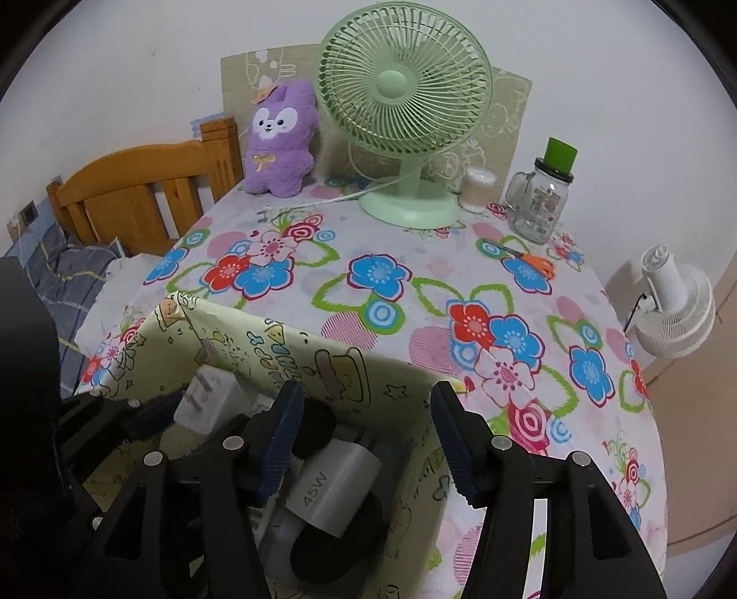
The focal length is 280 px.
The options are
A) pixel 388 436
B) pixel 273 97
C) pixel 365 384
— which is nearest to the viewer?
pixel 365 384

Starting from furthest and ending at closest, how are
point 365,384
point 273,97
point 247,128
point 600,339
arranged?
point 247,128 > point 273,97 > point 600,339 > point 365,384

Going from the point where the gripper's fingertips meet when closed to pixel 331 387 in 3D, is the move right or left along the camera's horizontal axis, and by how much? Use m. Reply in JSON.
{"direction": "left", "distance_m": 0.022}

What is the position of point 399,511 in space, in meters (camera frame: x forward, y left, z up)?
(0.126, -0.018, -0.106)

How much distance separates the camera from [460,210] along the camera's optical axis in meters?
0.473

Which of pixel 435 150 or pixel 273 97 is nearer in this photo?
pixel 435 150

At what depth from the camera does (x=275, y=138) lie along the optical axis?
393mm

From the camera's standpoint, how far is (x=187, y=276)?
1.036ft

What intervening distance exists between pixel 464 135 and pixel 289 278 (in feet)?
0.905

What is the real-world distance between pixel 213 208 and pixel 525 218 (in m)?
0.551

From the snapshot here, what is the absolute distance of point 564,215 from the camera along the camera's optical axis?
506 mm

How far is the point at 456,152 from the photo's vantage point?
18.35 inches

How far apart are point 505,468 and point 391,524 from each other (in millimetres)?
108

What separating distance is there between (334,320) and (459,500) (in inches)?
7.92

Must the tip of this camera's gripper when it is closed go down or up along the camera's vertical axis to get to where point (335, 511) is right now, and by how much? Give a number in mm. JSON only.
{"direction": "down", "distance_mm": 71}

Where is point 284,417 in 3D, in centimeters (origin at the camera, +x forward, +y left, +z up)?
(8.9, 2.7, -3.4)

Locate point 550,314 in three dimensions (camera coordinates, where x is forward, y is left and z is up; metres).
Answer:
(0.310, -0.238, 0.001)

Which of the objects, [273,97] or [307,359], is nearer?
[307,359]

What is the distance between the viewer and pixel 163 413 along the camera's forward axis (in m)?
0.116

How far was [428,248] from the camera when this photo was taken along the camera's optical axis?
0.378 metres

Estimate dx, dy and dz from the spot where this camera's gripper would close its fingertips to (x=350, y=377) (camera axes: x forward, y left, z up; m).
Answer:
(0.023, 0.010, 0.003)

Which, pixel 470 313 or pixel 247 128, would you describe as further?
pixel 247 128

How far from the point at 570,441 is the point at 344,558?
0.740 ft

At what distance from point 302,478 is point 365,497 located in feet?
0.130

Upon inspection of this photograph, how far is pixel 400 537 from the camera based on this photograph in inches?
4.14

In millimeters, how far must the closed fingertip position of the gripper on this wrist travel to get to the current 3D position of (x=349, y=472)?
54

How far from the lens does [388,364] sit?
0.142 metres
